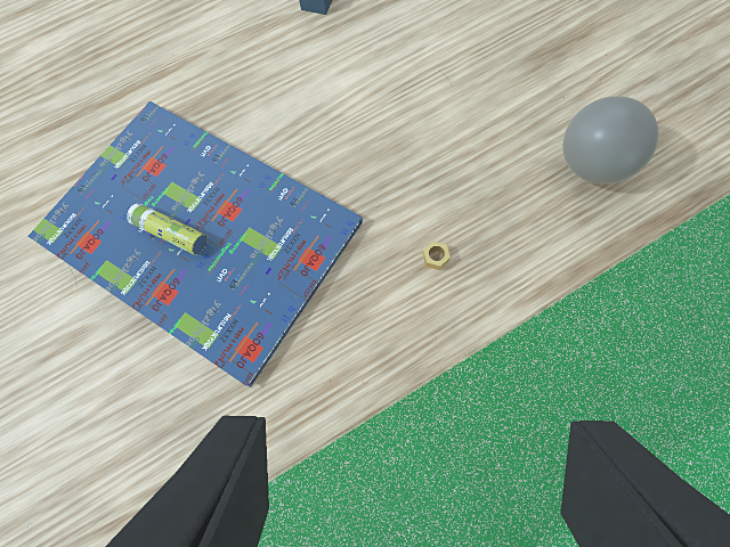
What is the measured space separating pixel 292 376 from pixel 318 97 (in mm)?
259

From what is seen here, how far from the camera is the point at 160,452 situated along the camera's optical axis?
1.096 feet

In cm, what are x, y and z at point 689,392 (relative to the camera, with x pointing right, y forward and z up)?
(80.7, 113.3, -29.7)

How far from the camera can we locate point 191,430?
338 millimetres

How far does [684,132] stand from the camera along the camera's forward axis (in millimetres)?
396

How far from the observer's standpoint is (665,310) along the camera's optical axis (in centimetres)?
120.2

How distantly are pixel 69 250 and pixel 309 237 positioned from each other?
0.202 m

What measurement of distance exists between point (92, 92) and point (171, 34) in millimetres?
98

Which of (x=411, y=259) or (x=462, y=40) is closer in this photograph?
(x=411, y=259)

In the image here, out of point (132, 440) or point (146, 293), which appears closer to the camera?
point (132, 440)

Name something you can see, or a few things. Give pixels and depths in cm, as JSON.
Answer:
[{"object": "ball", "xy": [610, 139], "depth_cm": 33.0}, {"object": "book", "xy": [241, 225], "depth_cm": 37.8}, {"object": "nut", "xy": [436, 247], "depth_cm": 36.8}, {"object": "battery", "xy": [167, 228], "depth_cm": 36.0}]

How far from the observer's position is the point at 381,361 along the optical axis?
0.347 m

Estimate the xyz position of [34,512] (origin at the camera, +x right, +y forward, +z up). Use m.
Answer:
(-0.236, 0.326, -0.171)

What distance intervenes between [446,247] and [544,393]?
937 millimetres

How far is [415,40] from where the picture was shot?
0.445m

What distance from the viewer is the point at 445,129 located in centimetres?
41.1

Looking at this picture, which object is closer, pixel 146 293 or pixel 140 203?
pixel 146 293

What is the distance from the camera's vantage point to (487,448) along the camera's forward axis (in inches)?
43.98
